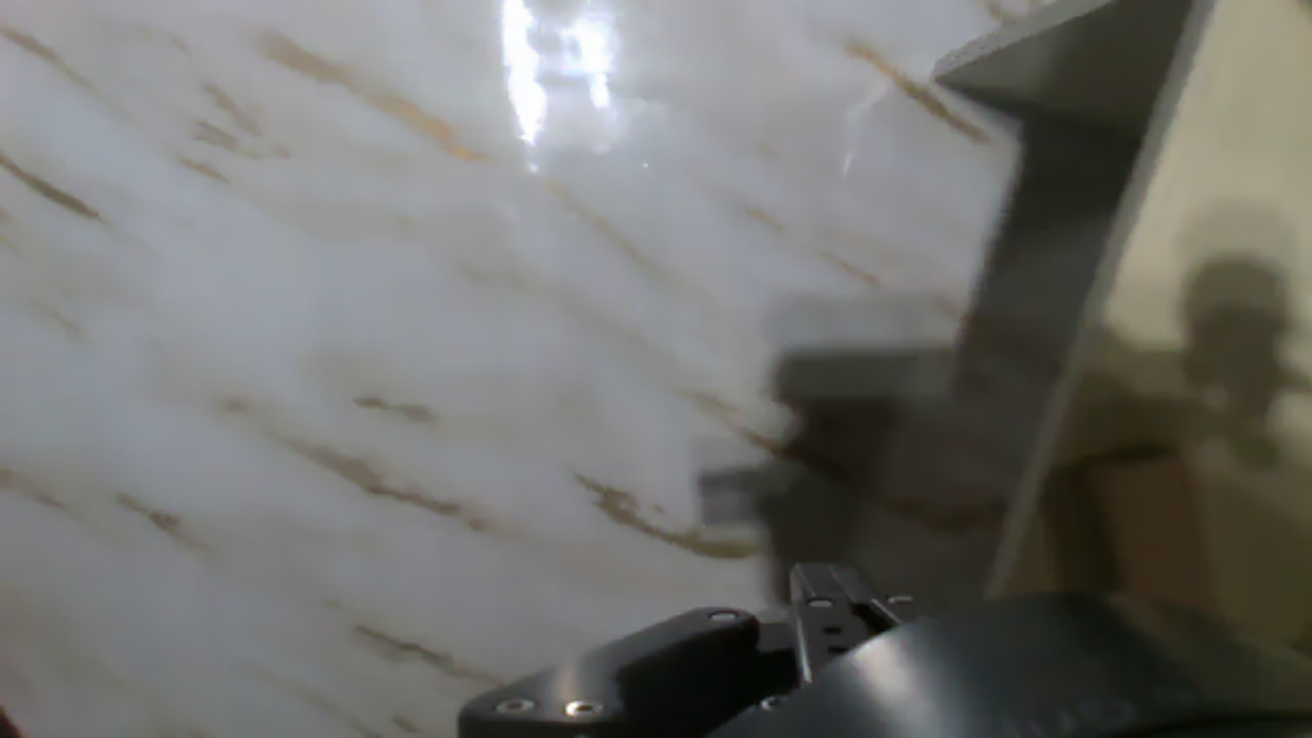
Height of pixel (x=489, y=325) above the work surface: 0 mm
